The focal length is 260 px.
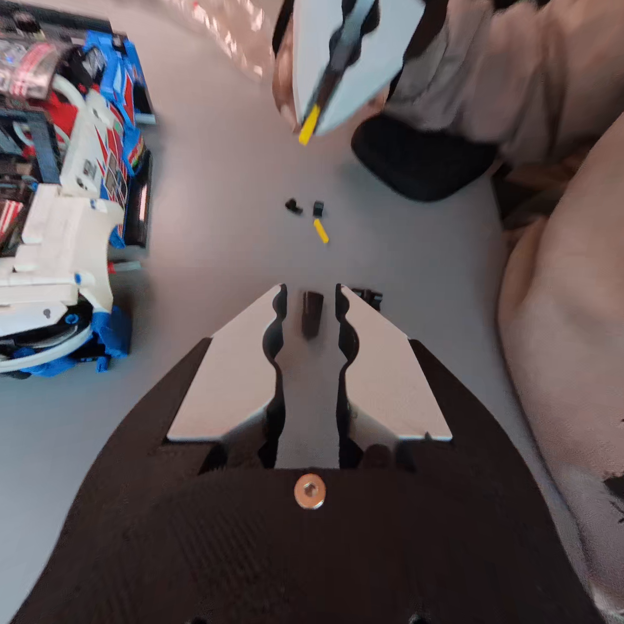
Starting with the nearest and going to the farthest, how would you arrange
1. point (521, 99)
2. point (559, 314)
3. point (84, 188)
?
1. point (84, 188)
2. point (559, 314)
3. point (521, 99)

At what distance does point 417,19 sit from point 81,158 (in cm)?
20.6

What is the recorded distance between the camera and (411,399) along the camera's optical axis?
0.239 feet

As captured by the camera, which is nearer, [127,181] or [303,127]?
[303,127]

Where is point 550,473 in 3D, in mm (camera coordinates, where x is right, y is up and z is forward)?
(159, -108, 175)

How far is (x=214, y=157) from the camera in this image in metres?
0.241

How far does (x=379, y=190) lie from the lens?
0.879 ft

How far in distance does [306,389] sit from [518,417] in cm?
15.7

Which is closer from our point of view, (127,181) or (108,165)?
(108,165)

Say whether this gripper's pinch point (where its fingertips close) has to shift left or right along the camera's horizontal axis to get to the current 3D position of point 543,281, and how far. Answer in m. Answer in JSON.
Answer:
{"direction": "right", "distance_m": 0.176}

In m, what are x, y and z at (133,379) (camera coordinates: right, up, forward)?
(-0.103, -0.039, 0.151)

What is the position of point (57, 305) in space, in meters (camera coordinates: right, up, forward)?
(-0.114, 0.003, 0.117)

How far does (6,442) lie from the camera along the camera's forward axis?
5.06 inches

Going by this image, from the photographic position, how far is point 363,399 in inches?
2.86

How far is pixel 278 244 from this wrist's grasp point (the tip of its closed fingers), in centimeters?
7.8

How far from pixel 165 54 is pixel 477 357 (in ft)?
1.459

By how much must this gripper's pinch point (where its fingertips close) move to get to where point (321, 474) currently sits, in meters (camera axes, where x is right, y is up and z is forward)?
(0.002, -0.047, -0.100)

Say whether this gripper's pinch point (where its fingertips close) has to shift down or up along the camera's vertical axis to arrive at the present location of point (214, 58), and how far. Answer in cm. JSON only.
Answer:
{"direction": "up", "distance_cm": 28.5}

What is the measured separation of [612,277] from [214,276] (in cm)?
26.7

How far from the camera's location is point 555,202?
296mm

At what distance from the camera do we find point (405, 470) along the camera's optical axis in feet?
0.208

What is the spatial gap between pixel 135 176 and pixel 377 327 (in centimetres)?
22.5

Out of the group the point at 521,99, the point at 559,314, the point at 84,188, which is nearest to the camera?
the point at 84,188

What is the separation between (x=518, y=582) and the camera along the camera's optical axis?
0.131 feet

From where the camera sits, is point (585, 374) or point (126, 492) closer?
point (126, 492)

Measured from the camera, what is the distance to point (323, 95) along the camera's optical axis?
0.456 feet

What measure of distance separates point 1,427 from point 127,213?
14.5cm
